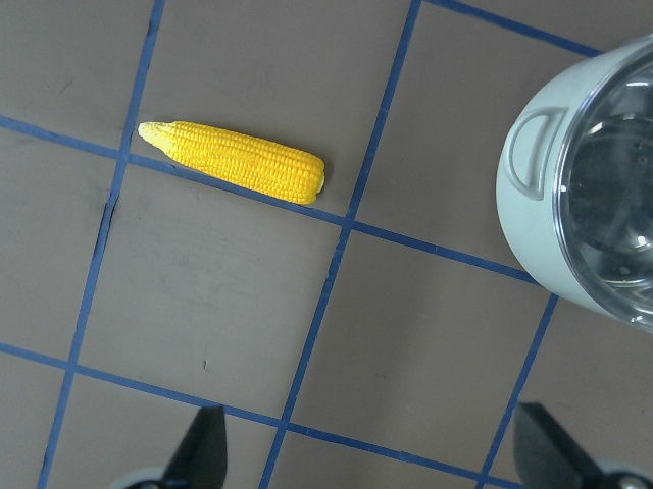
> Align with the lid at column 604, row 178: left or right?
Right
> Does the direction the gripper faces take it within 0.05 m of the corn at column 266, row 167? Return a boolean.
False
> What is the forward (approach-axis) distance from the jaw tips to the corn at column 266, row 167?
0.294 m
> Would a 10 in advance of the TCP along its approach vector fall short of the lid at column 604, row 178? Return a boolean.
True
